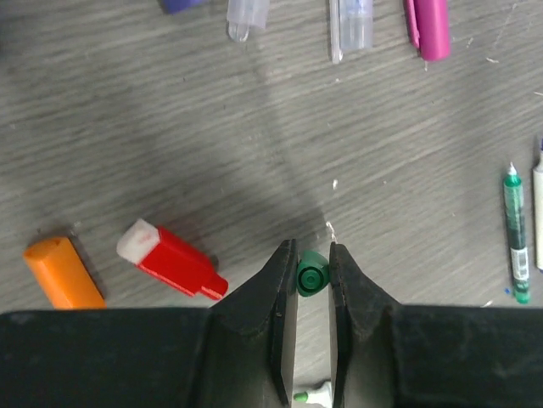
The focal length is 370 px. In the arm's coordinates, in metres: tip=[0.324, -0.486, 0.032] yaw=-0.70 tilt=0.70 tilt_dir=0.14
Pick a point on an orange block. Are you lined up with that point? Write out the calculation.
Orange block: pixel (51, 257)
Where the gripper would land, going straight down: (301, 241)
Offset right in the picture ≈ -0.085 m
Offset up in the picture ≈ 0.019 m (measured parallel to the ground, though from here the point appears below the landing spot)
Picture right, in the arm's axes = (cos(yaw), sin(yaw)) = (cos(-0.70), sin(-0.70)) = (0.765, -0.644)
Picture up, in the arm's axes = (-sin(yaw), cos(yaw)) = (0.644, 0.765)
Move = offset right × picture right + offset up × picture up = -0.085 × (0.765, -0.644) + 0.019 × (0.644, 0.765) = (-0.053, 0.069) m
New position = tip + move = (0.324, -0.486) + (-0.053, 0.069) = (0.271, -0.417) m
Length of the move = √((-0.053)² + 0.069²) = 0.087 m
Lined up (within 0.02 m)? 0.087 ≥ 0.02, so no
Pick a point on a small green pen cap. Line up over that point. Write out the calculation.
Small green pen cap: pixel (313, 268)
Where the gripper would land, going straight down: (301, 241)
Offset right in the picture ≈ -0.010 m (measured parallel to the ground, though from here the point appears right of the landing spot)
Offset up in the picture ≈ 0.005 m (measured parallel to the ground, though from here the point appears below the landing spot)
Picture right, in the arm's axes = (cos(yaw), sin(yaw)) = (cos(-0.70), sin(-0.70)) = (0.765, -0.644)
Picture up, in the arm's axes = (-sin(yaw), cos(yaw)) = (0.644, 0.765)
Move = offset right × picture right + offset up × picture up = -0.010 × (0.765, -0.644) + 0.005 × (0.644, 0.765) = (-0.004, 0.010) m
New position = tip + move = (0.324, -0.486) + (-0.004, 0.010) = (0.320, -0.476) m
Length of the move = √((-0.004)² + 0.010²) = 0.011 m
Already lined up (within 0.02 m)? 0.011 < 0.02, so yes
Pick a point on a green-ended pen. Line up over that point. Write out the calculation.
Green-ended pen: pixel (513, 182)
Where the gripper would land, going straight down: (301, 241)
Offset right in the picture ≈ 0.128 m
Offset up in the picture ≈ 0.010 m
Picture right, in the arm's axes = (cos(yaw), sin(yaw)) = (cos(-0.70), sin(-0.70)) = (0.765, -0.644)
Picture up, in the arm's axes = (-sin(yaw), cos(yaw)) = (0.644, 0.765)
Move = offset right × picture right + offset up × picture up = 0.128 × (0.765, -0.644) + 0.010 × (0.644, 0.765) = (0.104, -0.075) m
New position = tip + move = (0.324, -0.486) + (0.104, -0.075) = (0.428, -0.561) m
Length of the move = √(0.104² + (-0.075)²) = 0.128 m
Already lined up (within 0.02 m)? 0.128 ≥ 0.02, so no
